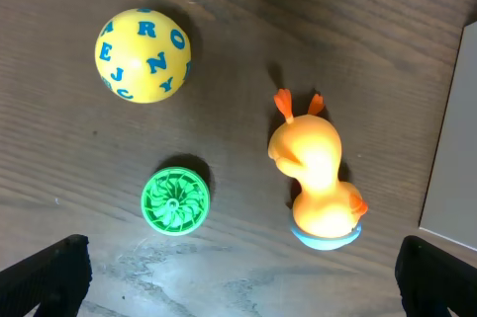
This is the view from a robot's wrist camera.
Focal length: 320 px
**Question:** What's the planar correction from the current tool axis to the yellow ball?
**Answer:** Roughly 6.0 cm to the left and 3.7 cm up.

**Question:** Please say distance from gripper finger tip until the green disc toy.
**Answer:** The fingertips are 15.2 cm from the green disc toy.

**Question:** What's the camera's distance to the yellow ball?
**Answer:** Looks like 20.2 cm.

